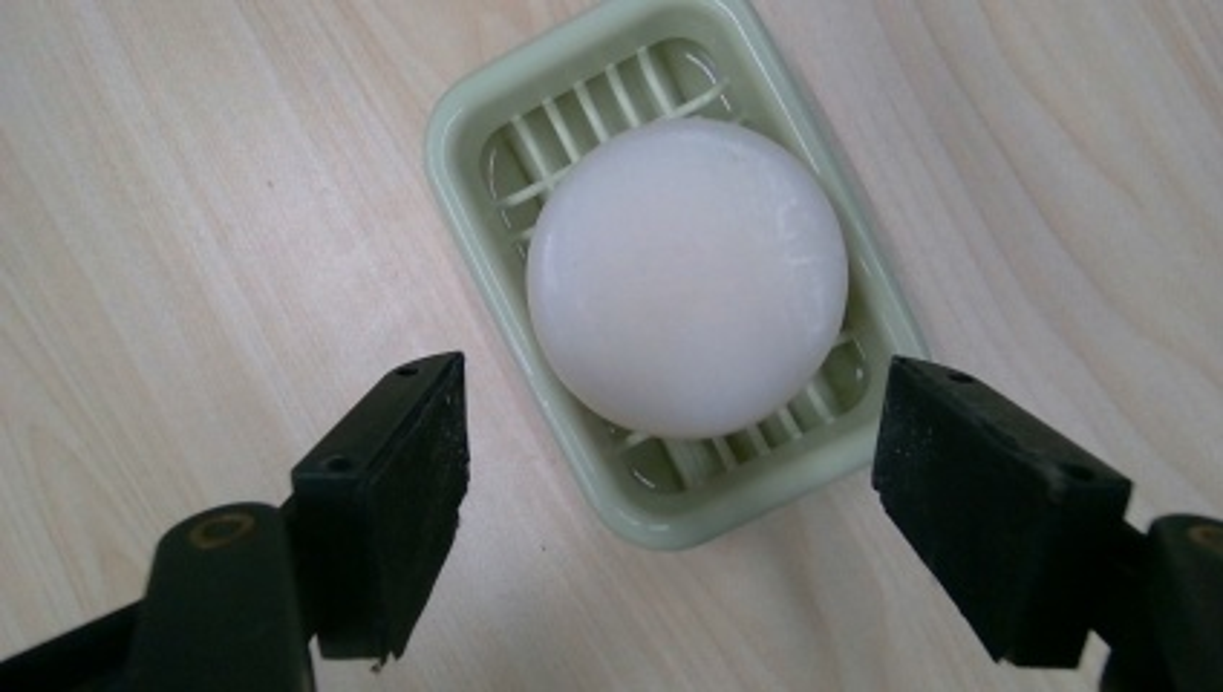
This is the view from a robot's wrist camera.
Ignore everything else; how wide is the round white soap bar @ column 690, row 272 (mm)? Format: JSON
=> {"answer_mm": 62}
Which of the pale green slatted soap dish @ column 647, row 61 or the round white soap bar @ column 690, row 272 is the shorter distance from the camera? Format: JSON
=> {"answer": "round white soap bar"}
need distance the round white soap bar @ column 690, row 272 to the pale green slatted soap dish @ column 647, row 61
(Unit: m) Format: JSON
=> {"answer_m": 0.064}
